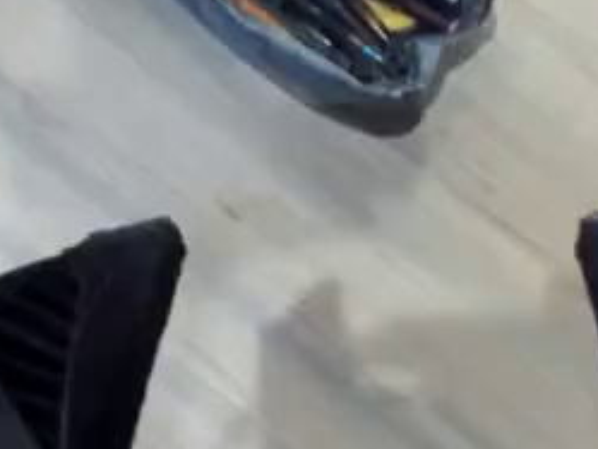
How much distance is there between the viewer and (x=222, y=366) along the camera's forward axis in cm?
43.5

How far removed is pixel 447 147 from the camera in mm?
431

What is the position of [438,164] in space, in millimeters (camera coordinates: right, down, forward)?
(69, -30, 431)

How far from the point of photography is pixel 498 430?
1.383 feet

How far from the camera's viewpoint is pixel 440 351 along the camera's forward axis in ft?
1.398

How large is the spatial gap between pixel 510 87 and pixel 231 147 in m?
0.142

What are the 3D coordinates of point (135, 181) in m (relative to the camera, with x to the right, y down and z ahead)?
(-0.080, -0.022, 0.444)

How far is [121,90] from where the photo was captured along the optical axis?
44.7cm

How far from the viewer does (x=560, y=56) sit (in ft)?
1.407

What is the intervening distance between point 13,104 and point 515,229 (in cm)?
25.8

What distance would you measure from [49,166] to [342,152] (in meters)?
0.146

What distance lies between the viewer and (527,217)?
426 mm

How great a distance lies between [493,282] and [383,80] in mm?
116

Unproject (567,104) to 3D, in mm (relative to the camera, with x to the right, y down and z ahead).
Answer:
(135, -60, 427)

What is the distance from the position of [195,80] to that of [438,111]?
0.402 feet

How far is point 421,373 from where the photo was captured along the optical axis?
1.399ft

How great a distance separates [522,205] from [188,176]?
166 mm

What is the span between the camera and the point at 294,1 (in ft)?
1.324
